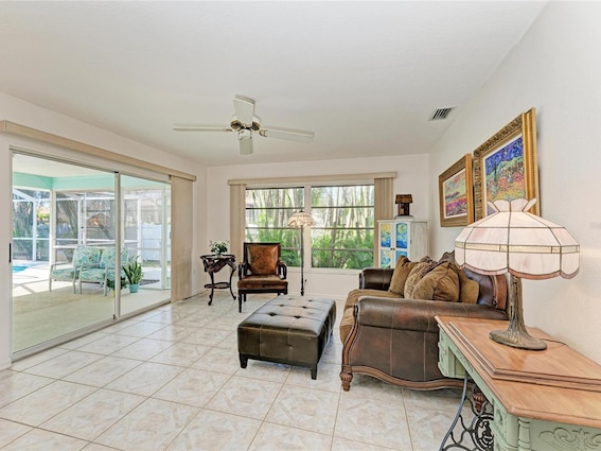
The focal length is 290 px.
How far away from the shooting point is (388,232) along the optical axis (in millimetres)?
4600

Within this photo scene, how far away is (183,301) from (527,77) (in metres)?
5.02

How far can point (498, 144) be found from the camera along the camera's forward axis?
2137mm

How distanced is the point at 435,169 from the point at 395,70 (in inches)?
96.7

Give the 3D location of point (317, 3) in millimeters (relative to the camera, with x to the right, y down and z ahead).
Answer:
(87, -1187, 1558)

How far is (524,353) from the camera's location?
1266 mm

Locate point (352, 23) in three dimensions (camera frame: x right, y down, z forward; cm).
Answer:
(30, -119, 172)

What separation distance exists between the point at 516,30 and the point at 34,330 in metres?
4.95

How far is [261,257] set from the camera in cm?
496

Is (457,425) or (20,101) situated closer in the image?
(457,425)

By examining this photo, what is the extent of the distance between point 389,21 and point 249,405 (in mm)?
2648

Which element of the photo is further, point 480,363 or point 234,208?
point 234,208

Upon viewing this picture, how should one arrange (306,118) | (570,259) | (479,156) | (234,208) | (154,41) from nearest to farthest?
(570,259), (154,41), (479,156), (306,118), (234,208)

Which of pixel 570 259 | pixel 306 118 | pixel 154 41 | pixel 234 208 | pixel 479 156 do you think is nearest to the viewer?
pixel 570 259

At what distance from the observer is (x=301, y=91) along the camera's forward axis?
101 inches

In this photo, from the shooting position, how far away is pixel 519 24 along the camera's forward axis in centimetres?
177

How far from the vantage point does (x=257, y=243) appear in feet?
16.7

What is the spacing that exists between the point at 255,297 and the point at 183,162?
107 inches

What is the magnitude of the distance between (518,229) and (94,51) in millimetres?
2690

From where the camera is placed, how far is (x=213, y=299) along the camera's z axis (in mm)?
5019

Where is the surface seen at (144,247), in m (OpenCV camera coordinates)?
(-2.56, 0.37, 4.64)

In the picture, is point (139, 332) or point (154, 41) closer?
point (154, 41)

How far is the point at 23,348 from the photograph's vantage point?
277 cm
